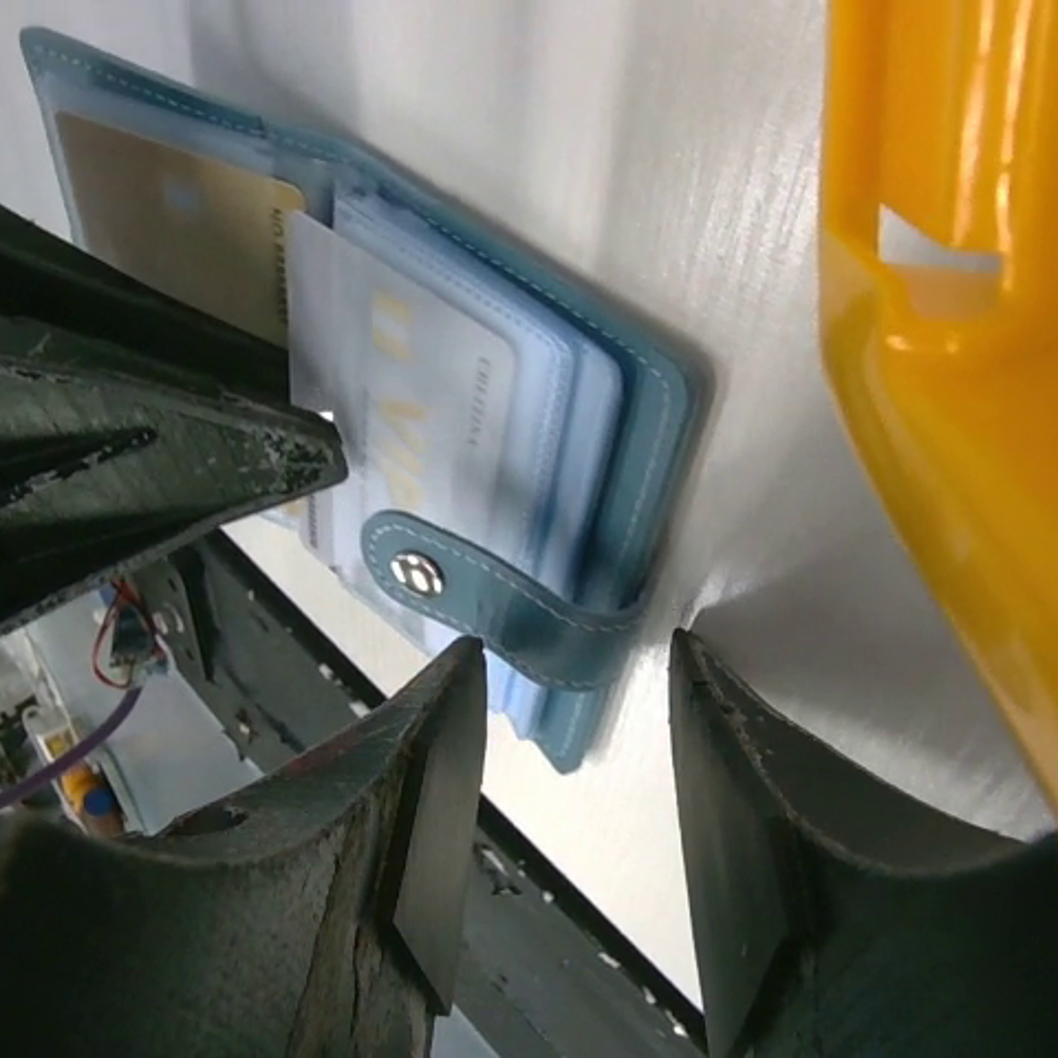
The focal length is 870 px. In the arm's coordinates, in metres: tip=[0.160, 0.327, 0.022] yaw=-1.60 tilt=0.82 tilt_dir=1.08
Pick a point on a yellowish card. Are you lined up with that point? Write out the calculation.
Yellowish card: at (192, 225)
Going straight down, the gripper lands at: (580, 653)
Offset right in the image ~ -0.088 m
Offset up in the image ~ 0.060 m
Image right, in the arm's axes = (cos(yaw), sin(yaw)) = (cos(-1.60), sin(-1.60)) = (-0.029, -1.000)
Image up, in the arm's axes = (-sin(yaw), cos(yaw)) = (1.000, -0.029)
Move = offset right * image right + offset up * image up = -0.088 * (-0.029, -1.000) + 0.060 * (1.000, -0.029) = (0.063, 0.086) m
Goal = tip + move = (0.160, 0.327) + (0.063, 0.086) = (0.223, 0.413) m
Distance to move = sqrt(0.063**2 + 0.086**2) = 0.107 m
Lined up (within 0.02 m)? 0.107 >= 0.02, so no
